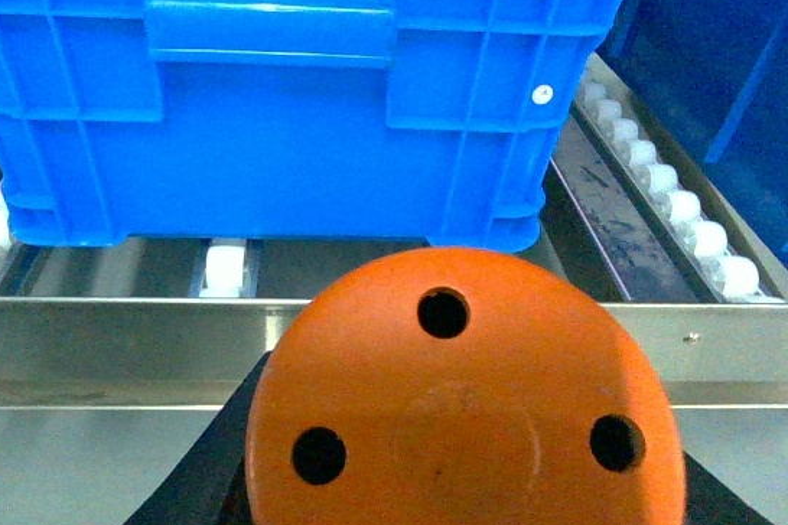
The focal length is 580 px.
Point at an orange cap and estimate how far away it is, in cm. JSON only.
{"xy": [463, 437], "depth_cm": 6.3}
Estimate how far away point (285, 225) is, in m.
0.320
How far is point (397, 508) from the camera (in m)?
0.062
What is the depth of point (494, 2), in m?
0.244
